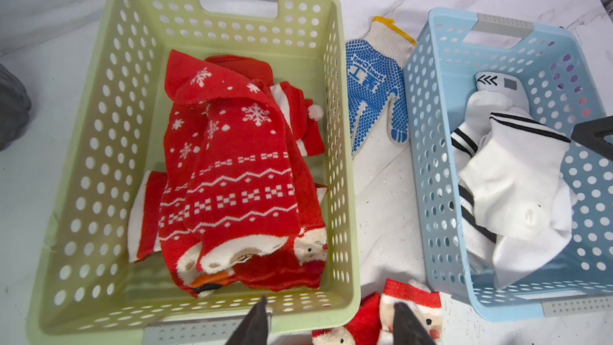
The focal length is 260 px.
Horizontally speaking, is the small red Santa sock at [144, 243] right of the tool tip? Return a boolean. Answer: False
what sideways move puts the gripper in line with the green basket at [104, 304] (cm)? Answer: left by 18.5
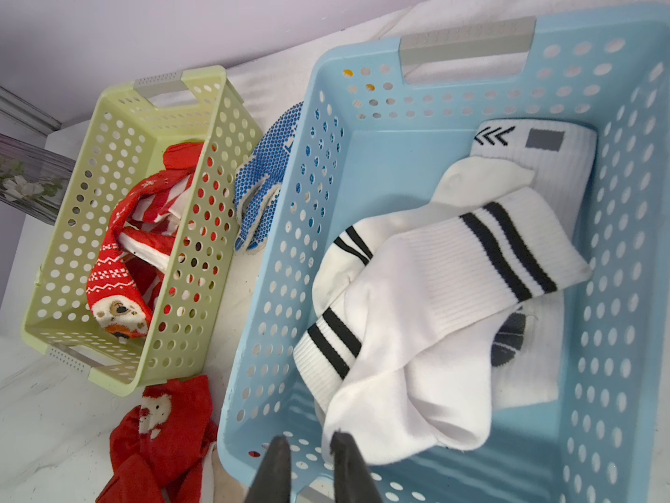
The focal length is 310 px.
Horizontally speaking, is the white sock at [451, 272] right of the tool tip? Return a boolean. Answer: True
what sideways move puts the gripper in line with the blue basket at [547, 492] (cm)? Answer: right by 15.1
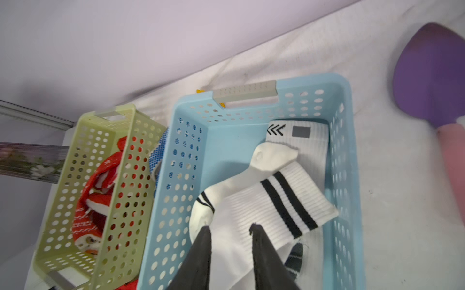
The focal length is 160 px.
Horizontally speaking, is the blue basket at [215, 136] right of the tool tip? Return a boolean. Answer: False
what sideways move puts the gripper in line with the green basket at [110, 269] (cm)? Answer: left by 18.7
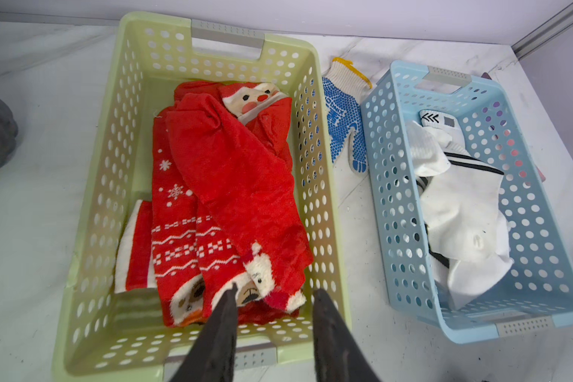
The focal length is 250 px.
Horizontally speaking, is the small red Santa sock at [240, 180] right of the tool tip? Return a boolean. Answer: False
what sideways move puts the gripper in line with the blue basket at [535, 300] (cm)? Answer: right by 32.4
